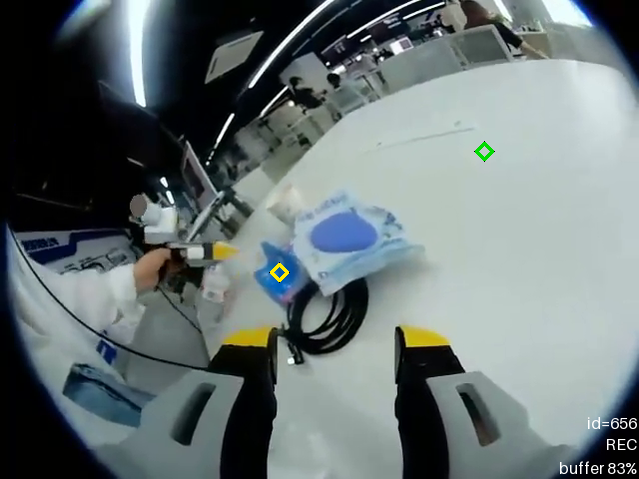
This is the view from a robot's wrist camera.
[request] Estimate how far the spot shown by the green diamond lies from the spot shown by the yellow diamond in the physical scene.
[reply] 36.6 cm.
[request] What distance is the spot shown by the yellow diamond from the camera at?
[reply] 31.3 cm.
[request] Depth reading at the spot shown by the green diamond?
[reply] 23.3 cm.
